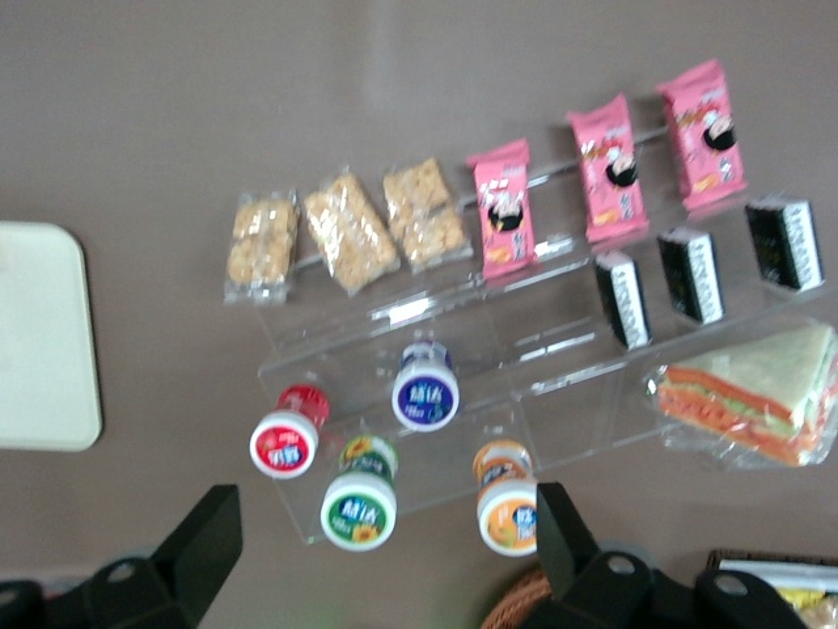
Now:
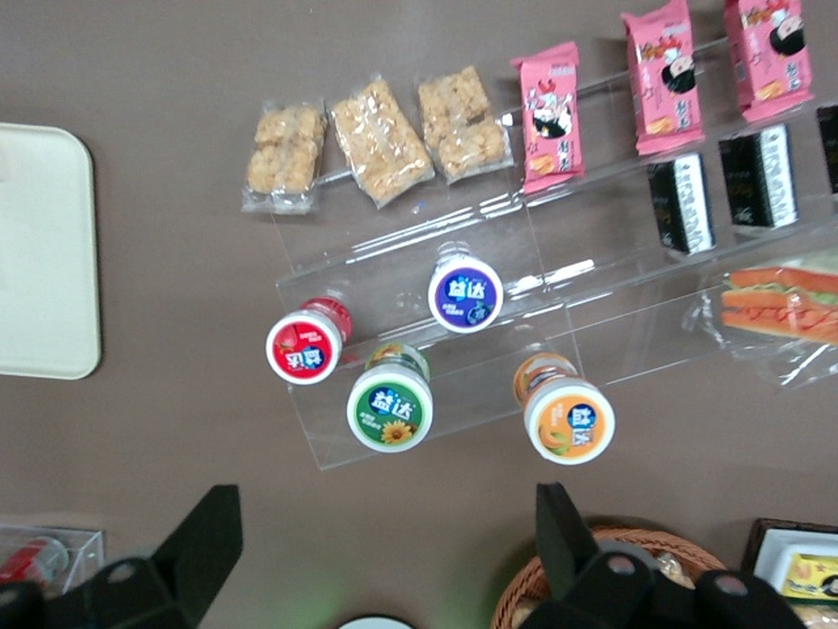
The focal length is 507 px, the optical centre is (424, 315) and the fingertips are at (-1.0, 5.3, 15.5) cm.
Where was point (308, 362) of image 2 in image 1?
[288, 458]
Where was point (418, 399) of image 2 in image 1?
[381, 506]
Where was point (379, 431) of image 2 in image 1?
[349, 533]
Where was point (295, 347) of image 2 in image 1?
[275, 447]
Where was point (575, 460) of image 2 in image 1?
[521, 550]
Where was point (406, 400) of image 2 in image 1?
[371, 507]
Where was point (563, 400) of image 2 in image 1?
[508, 503]
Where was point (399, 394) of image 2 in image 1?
[365, 502]
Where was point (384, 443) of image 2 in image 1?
[354, 542]
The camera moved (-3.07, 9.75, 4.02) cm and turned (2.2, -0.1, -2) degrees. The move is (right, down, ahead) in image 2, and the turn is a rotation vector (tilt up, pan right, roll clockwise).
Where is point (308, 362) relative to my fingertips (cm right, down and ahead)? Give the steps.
In image 1: (288, 458)
Lens distortion: small
Without the rotation = (288, 458) rotated by (-2.2, 0.1, 2) degrees = (282, 474)
Disparity in y = 474 - 362 = 112 px
Pixels from centre = 474 - 315 = 159 px
Depth = (focal length * move down - pixels from centre * move ahead) / disparity = (507 * 9.75 - 159 * 4.02) / 112 = (4943.25 - 639.18) / 112 = 4304.07 / 112 = 38.4 cm
Right of the camera = (x - centre x) * depth / focal length = (308 - 424) * 38.4 / 507 = -8.8 cm
Down from the camera = (y - centre y) * depth / focal length = (362 - 315) * 38.4 / 507 = 3.6 cm
Offset = (right, down, depth) - fingertips = (-8.8, 3.6, 38.4) - (-1.0, 5.3, 15.5) = (-7.8, -1.7, 22.9) cm
Between the fingers? no
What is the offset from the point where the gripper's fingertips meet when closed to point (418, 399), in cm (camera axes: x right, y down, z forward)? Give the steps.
In image 1: (381, 506)
Lens distortion: small
Without the rotation = (381, 506) rotated by (-2.2, 0.1, 2) degrees = (374, 527)
Disparity in y = 527 - 399 = 128 px
Pixels from centre = 527 - 315 = 212 px
Depth = (focal length * move down - pixels from centre * move ahead) / disparity = (507 * 9.75 - 212 * 4.02) / 128 = (4943.25 - 852.24) / 128 = 4091.01 / 128 = 32.0 cm
Right of the camera = (x - centre x) * depth / focal length = (418 - 424) * 32.0 / 507 = -0.4 cm
Down from the camera = (y - centre y) * depth / focal length = (399 - 315) * 32.0 / 507 = 5.3 cm
Offset = (right, down, depth) - fingertips = (-0.4, 5.3, 32.0) - (-1.0, 5.3, 15.5) = (0.6, 0.0, 16.5) cm
Between the fingers? no
